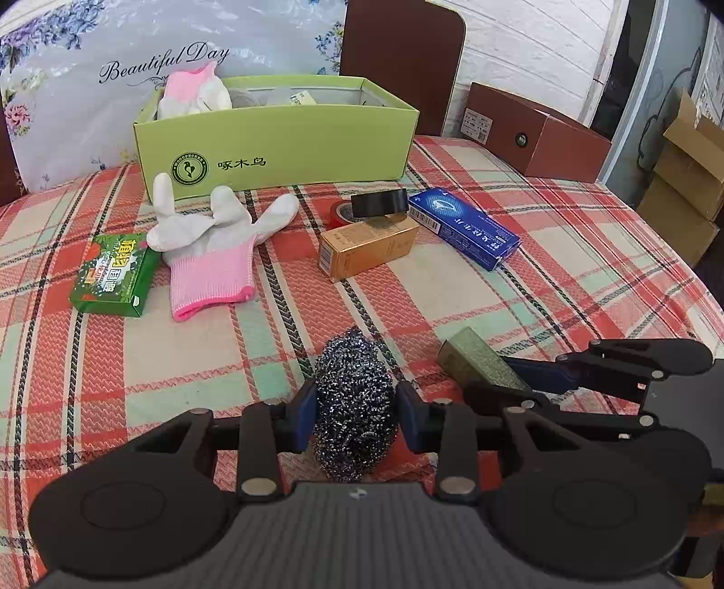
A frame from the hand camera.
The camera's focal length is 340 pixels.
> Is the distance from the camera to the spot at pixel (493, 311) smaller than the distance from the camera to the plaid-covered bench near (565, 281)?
Yes.
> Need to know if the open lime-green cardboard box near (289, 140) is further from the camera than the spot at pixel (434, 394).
Yes.
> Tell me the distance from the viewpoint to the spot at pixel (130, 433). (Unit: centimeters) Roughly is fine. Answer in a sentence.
Looking through the camera, the spot at pixel (130, 433) is about 15 cm away.
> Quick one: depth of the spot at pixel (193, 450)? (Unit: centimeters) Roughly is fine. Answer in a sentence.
The distance between the lens and the spot at pixel (193, 450) is 7 cm.
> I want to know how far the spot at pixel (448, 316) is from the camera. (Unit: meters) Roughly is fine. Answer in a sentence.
The distance from the camera to the spot at pixel (448, 316) is 0.24 m.
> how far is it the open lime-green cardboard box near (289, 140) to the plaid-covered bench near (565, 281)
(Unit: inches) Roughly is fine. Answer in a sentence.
Taking depth into account, the open lime-green cardboard box near (289, 140) and the plaid-covered bench near (565, 281) are 12 in apart.
